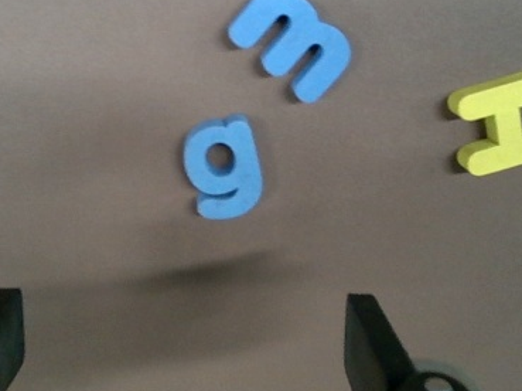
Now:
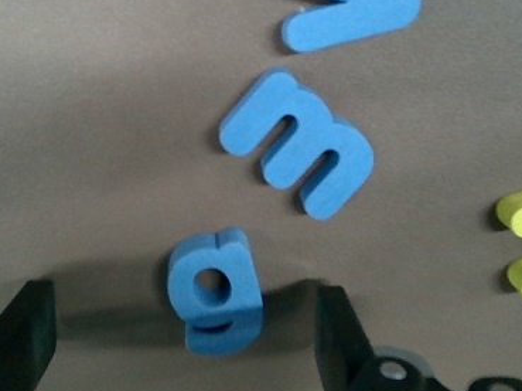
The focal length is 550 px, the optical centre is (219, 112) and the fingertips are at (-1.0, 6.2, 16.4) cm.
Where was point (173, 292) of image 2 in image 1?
[189, 164]
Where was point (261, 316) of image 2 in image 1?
[260, 183]
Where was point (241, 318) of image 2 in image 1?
[244, 185]
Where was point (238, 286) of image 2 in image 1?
[241, 159]
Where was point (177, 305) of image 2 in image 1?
[192, 176]
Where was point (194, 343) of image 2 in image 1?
[206, 207]
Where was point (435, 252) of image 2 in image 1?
[399, 137]
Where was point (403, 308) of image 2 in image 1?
[374, 184]
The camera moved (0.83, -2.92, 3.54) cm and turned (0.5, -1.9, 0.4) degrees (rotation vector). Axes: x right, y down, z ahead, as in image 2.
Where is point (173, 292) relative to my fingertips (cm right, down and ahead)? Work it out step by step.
Same point in image 1: (189, 164)
Lens distortion: small
Without the rotation = (189, 164) rotated by (-0.5, 1.9, -0.4) degrees = (208, 169)
Parallax in y = 169 − 292 = -123 px
Pixels from centre = 169 − 112 = 57 px
Depth = (focal length × move down − pixels from centre × move ahead) ÷ parallax = (550 × (-2.92) − 57 × 3.54) ÷ (-123) = (-1606 − 201.78) ÷ (-123) = -1807.78 ÷ (-123) = 14.7 cm
Right of the camera = (x − centre x) × depth ÷ focal length = (173 − 219) × 14.7 ÷ 550 = -1.2 cm
Down from the camera = (y − centre y) × depth ÷ focal length = (292 − 112) × 14.7 ÷ 550 = 4.8 cm
Offset = (right, down, depth) − fingertips = (-1.2, 4.8, 14.7) − (-1.0, 6.2, 16.4) = (-0.2, -1.4, -1.7) cm
Between the fingers? maybe
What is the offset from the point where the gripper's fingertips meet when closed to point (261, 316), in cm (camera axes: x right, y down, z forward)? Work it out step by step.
Same point in image 1: (260, 183)
Lens distortion: small
Without the rotation = (260, 183) rotated by (-0.5, 1.9, -0.4) degrees = (279, 188)
Parallax in y = 188 − 316 = -128 px
Pixels from centre = 188 − 112 = 76 px
Depth = (focal length × move down − pixels from centre × move ahead) ÷ parallax = (550 × (-2.92) − 76 × 3.54) ÷ (-128) = (-1606 − 269.04) ÷ (-128) = -1875.04 ÷ (-128) = 14.6 cm
Right of the camera = (x − centre x) × depth ÷ focal length = (261 − 219) × 14.6 ÷ 550 = 1.1 cm
Down from the camera = (y − centre y) × depth ÷ focal length = (316 − 112) × 14.6 ÷ 550 = 5.4 cm
Offset = (right, down, depth) − fingertips = (1.1, 5.4, 14.6) − (-1.0, 6.2, 16.4) = (2.1, -0.8, -1.8) cm
Between the fingers? maybe
